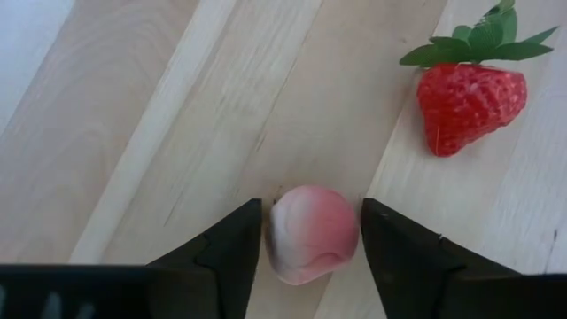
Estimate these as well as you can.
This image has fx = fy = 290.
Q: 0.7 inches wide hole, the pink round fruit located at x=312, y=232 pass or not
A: no
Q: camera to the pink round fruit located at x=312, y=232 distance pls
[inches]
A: 3.7 inches
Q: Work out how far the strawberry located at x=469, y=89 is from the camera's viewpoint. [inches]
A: 3.8 inches
